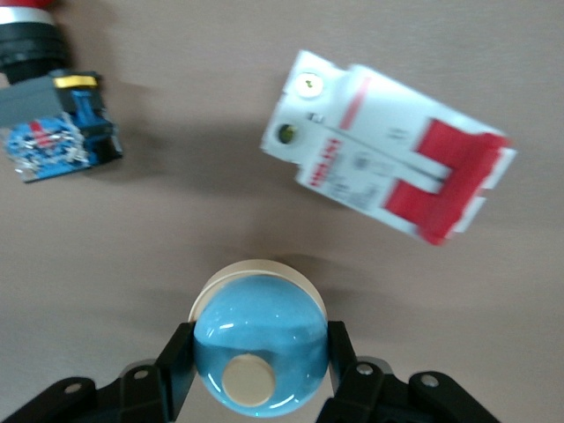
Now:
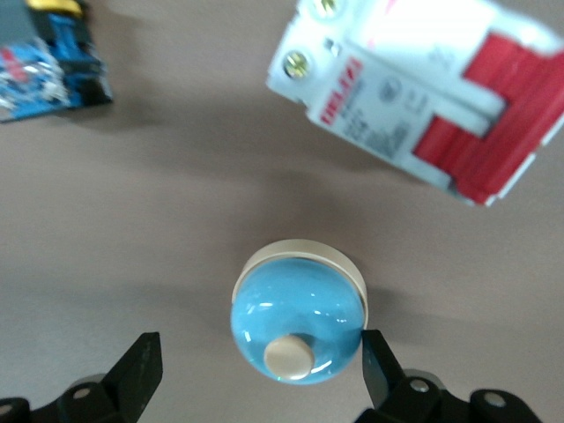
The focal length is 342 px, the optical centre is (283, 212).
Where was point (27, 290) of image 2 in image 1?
[40, 329]
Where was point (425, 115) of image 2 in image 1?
[389, 178]
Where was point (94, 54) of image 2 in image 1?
[107, 117]
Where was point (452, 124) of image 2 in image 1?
[412, 185]
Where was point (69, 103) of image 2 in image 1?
[87, 162]
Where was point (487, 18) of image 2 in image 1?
[430, 109]
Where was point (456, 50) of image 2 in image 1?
[410, 131]
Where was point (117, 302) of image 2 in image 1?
[127, 336]
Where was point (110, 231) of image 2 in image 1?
[120, 270]
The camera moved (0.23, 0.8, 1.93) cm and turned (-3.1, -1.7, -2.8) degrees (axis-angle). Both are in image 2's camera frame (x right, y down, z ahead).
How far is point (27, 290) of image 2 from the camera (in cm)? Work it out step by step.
Same point in image 1: (40, 329)
Lens distortion: small
With the camera's turn undone = (40, 329) rotated by (3.1, 1.7, 2.8) degrees = (54, 295)
Shift in x = 54 - 27 = 27 px
Pixels from centre = 54 - 283 = -229 px
Depth = (focal length * move right - pixels from centre * move ahead) / shift = (342 * 0.23 - (-229) * 1.93) / 27 = (78.66 - (-441.97)) / 27 = 520.63 / 27 = 19.3 cm
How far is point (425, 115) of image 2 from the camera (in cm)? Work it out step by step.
Same point in image 1: (389, 178)
Lens distortion: small
With the camera's turn undone = (389, 178) rotated by (3.1, 1.7, 2.8) degrees = (403, 164)
Shift in y = 164 - 115 = 49 px
Pixels from centre = 164 - 212 = -48 px
Depth = (focal length * move down - pixels from centre * move ahead) / shift = (342 * 0.8 - (-48) * 1.93) / 49 = (273.6 - (-92.64)) / 49 = 366.24 / 49 = 7.5 cm
